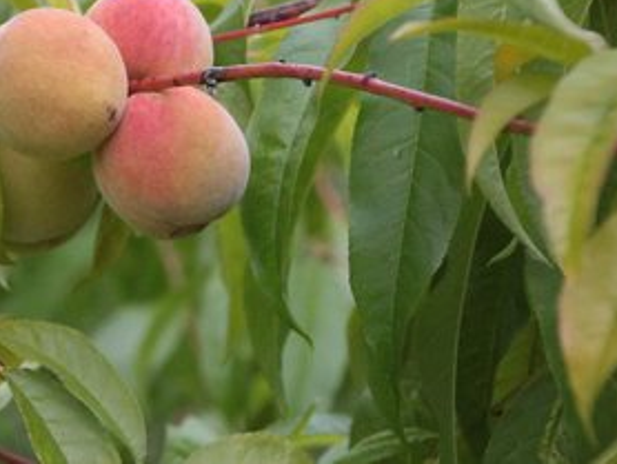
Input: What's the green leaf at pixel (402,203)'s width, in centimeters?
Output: 3.8 centimeters.
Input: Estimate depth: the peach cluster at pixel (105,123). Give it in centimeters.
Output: 92.0 centimeters.
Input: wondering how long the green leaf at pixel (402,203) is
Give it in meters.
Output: 0.136 meters.
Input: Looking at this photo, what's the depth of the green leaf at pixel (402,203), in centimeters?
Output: 93.3 centimeters.
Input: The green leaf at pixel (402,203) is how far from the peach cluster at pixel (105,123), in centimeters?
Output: 10.4 centimeters.
